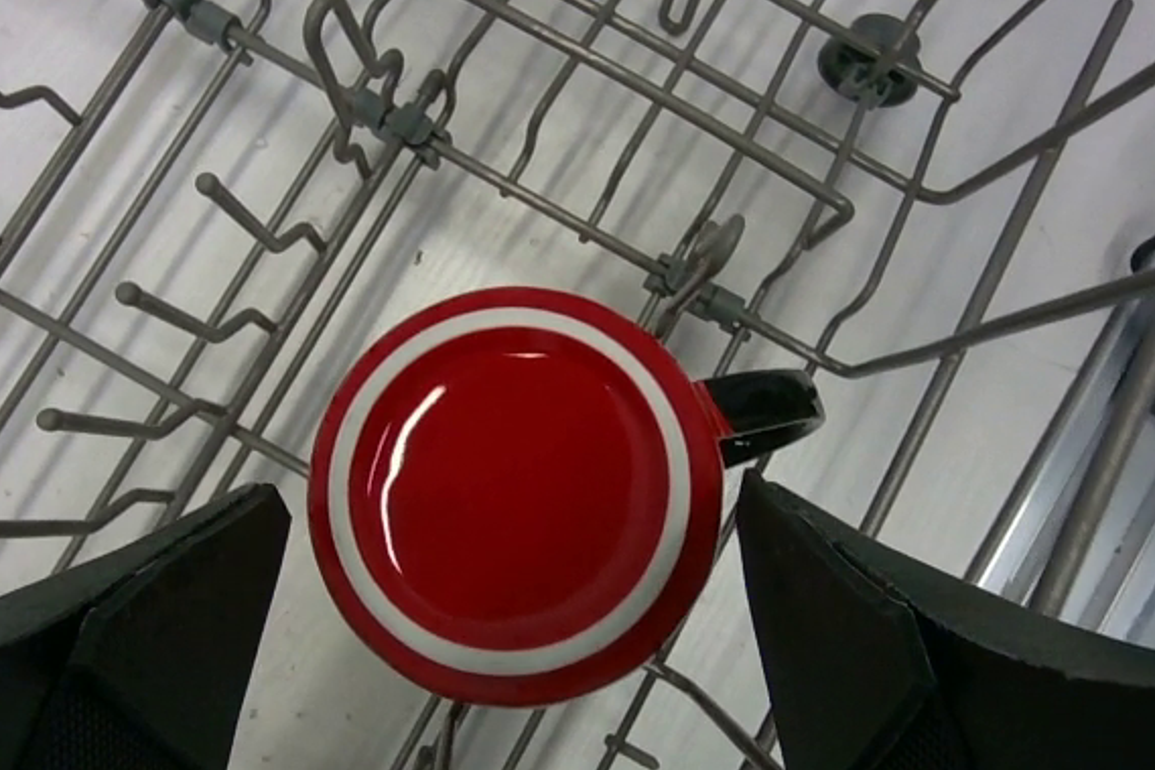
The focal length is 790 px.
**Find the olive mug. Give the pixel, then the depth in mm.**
I don't see any olive mug in this image.

